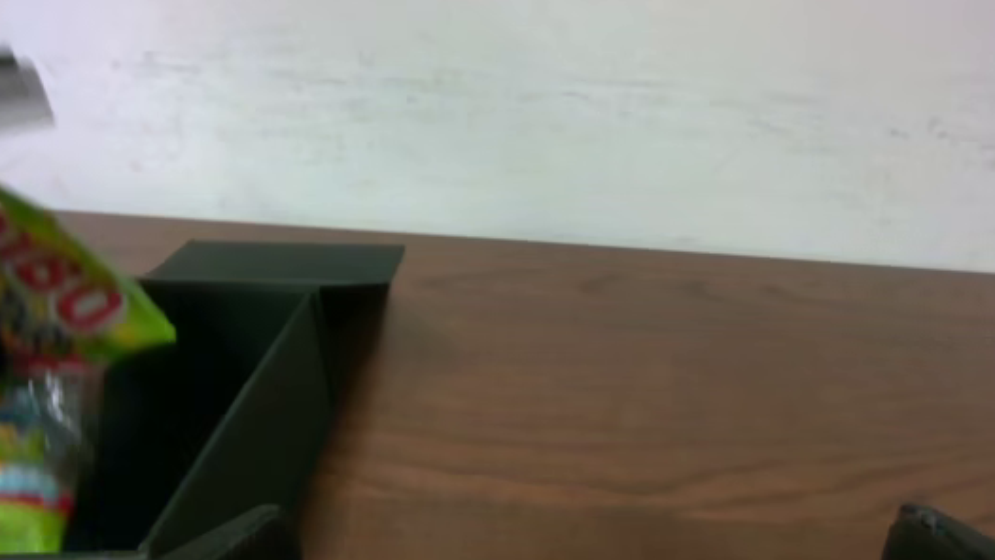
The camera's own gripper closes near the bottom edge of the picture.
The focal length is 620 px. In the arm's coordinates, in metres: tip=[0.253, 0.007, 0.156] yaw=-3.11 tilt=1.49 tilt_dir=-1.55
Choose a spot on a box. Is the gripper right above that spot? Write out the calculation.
Box: pixel (248, 426)
Where the gripper would land: below the image
Error right in the image ≈ -0.137 m
Error up in the image ≈ 0.136 m
Image right, in the arm's axes = (cos(yaw), sin(yaw)) = (cos(-3.11), sin(-3.11)) = (-1.000, -0.032)
Image up, in the arm's axes = (-sin(yaw), cos(yaw)) = (0.032, -1.000)
Move = error right * image right + error up * image up = -0.137 * (-1.000, -0.032) + 0.136 * (0.032, -1.000) = (0.141, -0.132) m
New position = tip + move = (0.253, 0.007) + (0.141, -0.132) = (0.394, -0.125) m
Distance to move = sqrt(0.141^2 + (-0.132)^2) = 0.193 m
Lined up (within 0.02 m)? 0.193 >= 0.02, so no
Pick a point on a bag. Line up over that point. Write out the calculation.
Bag: pixel (38, 350)
Where the gripper would land: below the image
Error right in the image ≈ -0.225 m
Error up in the image ≈ 0.150 m
Image right, in the arm's axes = (cos(yaw), sin(yaw)) = (cos(-3.11), sin(-3.11)) = (-1.000, -0.032)
Image up, in the arm's axes = (-sin(yaw), cos(yaw)) = (0.032, -1.000)
Move = error right * image right + error up * image up = -0.225 * (-1.000, -0.032) + 0.150 * (0.032, -1.000) = (0.230, -0.143) m
New position = tip + move = (0.253, 0.007) + (0.230, -0.143) = (0.483, -0.136) m
Distance to move = sqrt(0.230^2 + (-0.143)^2) = 0.271 m
Lined up to begin with (within 0.02 m)? 0.271 >= 0.02, so no
